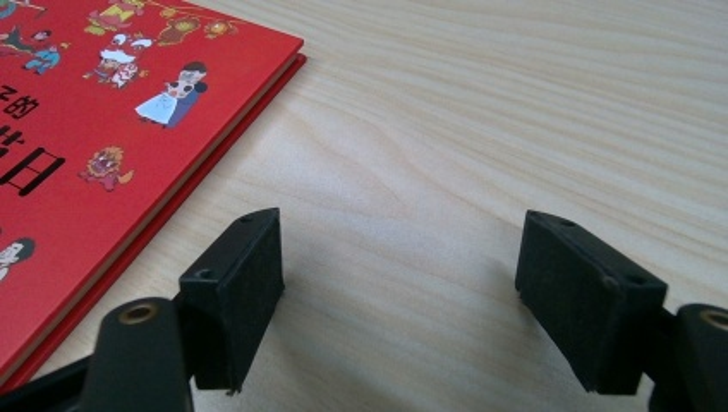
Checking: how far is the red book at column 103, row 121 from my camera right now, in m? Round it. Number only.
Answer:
0.12
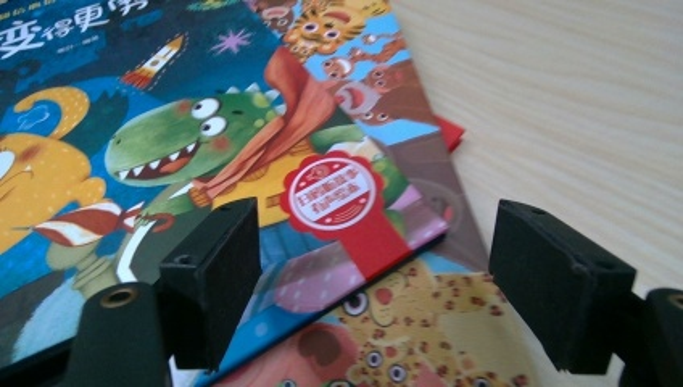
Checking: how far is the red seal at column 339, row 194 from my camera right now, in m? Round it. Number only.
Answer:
0.13
